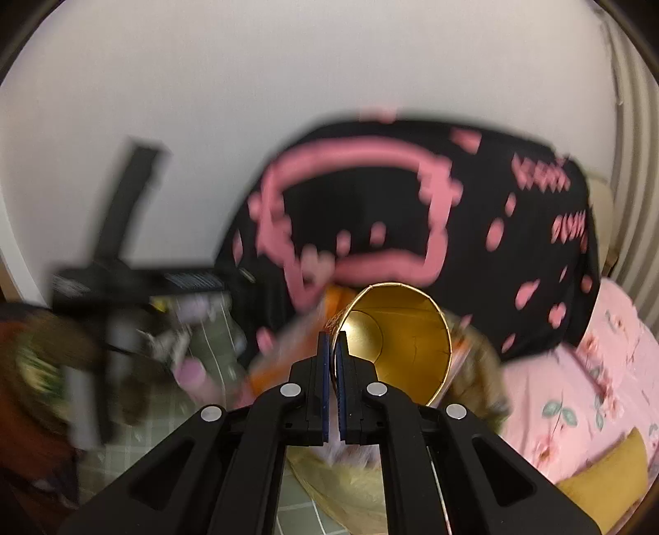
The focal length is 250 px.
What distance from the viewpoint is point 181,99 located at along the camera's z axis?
248mm

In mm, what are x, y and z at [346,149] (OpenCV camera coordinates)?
(22, -169, 307)

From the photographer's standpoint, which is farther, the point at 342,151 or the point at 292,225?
the point at 292,225

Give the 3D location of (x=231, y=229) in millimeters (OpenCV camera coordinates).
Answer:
(-132, -64, 322)

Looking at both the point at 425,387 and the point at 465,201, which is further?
the point at 465,201

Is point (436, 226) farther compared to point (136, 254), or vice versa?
point (136, 254)

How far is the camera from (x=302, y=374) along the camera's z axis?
0.094 meters

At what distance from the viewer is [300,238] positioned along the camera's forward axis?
0.340 meters

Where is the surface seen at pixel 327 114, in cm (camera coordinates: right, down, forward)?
(-0.3, -24.2, 32.5)

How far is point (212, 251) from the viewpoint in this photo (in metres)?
0.396

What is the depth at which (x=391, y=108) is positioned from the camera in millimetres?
339

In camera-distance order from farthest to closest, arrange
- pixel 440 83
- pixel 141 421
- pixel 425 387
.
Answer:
pixel 440 83
pixel 141 421
pixel 425 387

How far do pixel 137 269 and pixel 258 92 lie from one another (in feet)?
1.015

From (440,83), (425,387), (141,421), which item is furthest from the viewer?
(440,83)

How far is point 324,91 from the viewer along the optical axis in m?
0.303

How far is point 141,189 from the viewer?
113 millimetres

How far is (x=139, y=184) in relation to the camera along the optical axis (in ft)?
0.364

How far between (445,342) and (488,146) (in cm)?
42.5

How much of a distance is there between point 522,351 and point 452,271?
433 mm

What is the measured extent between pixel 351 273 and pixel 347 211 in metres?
0.081

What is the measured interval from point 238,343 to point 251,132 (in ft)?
0.959

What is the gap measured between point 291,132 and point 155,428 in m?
0.497

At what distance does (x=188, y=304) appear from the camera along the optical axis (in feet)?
1.325
